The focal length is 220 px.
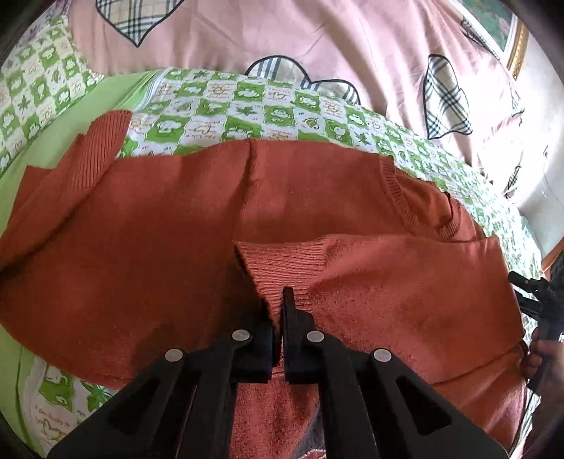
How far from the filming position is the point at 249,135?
0.218 meters

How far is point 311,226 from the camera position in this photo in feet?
0.559

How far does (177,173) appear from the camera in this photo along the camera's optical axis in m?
0.162

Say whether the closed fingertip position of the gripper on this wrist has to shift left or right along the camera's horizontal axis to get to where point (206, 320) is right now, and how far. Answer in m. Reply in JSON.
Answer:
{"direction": "left", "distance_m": 0.040}

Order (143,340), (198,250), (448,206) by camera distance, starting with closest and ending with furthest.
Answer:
(143,340) < (198,250) < (448,206)

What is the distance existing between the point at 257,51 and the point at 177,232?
316 mm

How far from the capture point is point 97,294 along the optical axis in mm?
104

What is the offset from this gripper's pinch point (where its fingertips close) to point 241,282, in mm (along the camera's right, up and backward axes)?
(-22, 7, -1)

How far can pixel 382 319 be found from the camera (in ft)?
0.450

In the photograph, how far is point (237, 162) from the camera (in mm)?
175

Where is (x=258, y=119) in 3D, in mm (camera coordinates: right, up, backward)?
(-23, 143, -235)

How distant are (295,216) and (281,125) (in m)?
0.137

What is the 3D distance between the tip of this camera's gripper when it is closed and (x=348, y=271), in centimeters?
5.6

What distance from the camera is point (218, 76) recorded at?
0.868 ft

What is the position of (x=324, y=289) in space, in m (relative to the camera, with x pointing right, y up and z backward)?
(0.031, -0.034, -0.138)

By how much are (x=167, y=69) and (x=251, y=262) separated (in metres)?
0.375

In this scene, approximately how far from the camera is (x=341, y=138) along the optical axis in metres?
0.259

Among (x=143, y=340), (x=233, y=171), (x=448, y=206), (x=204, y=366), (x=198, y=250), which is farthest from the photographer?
(x=448, y=206)

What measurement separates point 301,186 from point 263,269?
0.095 meters

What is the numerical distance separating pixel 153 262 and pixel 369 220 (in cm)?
18.5

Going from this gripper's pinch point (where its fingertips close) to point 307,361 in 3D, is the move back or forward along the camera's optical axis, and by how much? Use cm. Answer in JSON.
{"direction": "back", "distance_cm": 6.1}

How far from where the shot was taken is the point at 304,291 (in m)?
0.130

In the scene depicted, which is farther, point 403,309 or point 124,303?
point 403,309

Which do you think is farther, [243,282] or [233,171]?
[233,171]

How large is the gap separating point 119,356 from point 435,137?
1.990 ft

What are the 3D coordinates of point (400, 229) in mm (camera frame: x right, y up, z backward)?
(130, 9, -205)
